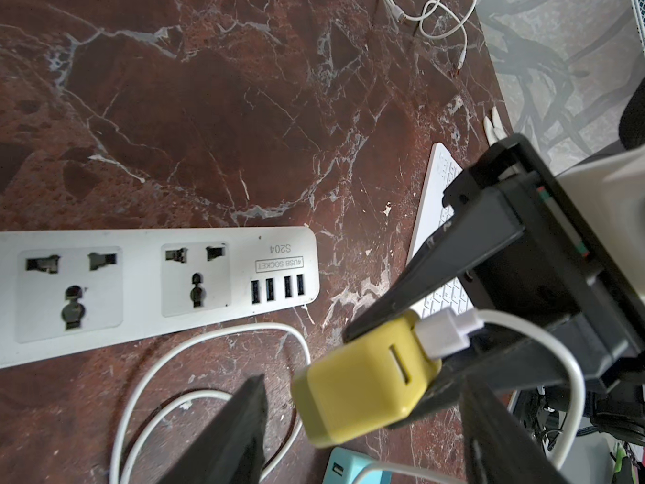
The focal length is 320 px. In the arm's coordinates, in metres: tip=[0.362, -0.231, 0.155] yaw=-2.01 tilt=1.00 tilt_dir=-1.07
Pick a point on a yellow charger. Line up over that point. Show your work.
Yellow charger: pixel (366, 383)
Going straight down, the gripper lands at: (320, 379)
Error right in the image ≈ 0.008 m
Error up in the image ≈ -0.001 m
Image right, in the arm's axes = (cos(yaw), sin(yaw)) = (cos(-2.01), sin(-2.01)) = (-0.425, -0.905)
Image up, in the arm's axes = (-sin(yaw), cos(yaw)) = (0.905, -0.425)
Move = error right × image right + error up × image up = 0.008 × (-0.425, -0.905) + (-0.001) × (0.905, -0.425) = (-0.004, -0.007) m
New position = tip + move = (0.362, -0.231) + (-0.004, -0.007) = (0.358, -0.238) m
Length of the move = √((-0.004)² + (-0.007)²) = 0.008 m
Lined up already (within 0.02 m)? 0.008 < 0.02, so yes
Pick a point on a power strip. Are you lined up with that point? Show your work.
Power strip: pixel (130, 287)
Going straight down, the gripper lands at: (320, 379)
Error right in the image ≈ -0.048 m
Error up in the image ≈ 0.031 m
Image right, in the arm's axes = (cos(yaw), sin(yaw)) = (cos(-2.01), sin(-2.01)) = (-0.425, -0.905)
Image up, in the arm's axes = (-sin(yaw), cos(yaw)) = (0.905, -0.425)
Move = error right × image right + error up × image up = -0.048 × (-0.425, -0.905) + 0.031 × (0.905, -0.425) = (0.048, 0.030) m
New position = tip + move = (0.362, -0.231) + (0.048, 0.030) = (0.410, -0.201) m
Length of the move = √(0.048² + 0.030²) = 0.057 m
Lined up (within 0.02 m)? 0.057 ≥ 0.02, so no
